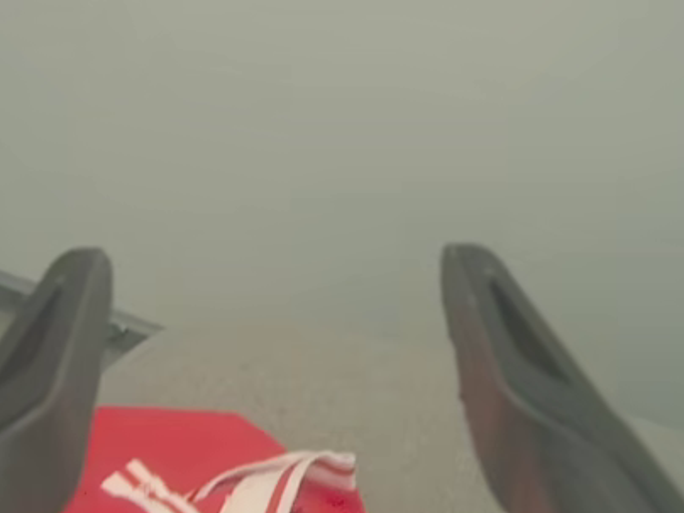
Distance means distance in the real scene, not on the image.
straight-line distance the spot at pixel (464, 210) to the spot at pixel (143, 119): 31.7 centimeters
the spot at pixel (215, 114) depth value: 76.0 centimeters
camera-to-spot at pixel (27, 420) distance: 8.0 centimeters
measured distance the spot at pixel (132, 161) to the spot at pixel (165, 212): 6.3 centimeters
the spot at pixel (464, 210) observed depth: 73.1 centimeters
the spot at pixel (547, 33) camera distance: 61.8 centimeters
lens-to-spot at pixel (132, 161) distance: 83.0 centimeters
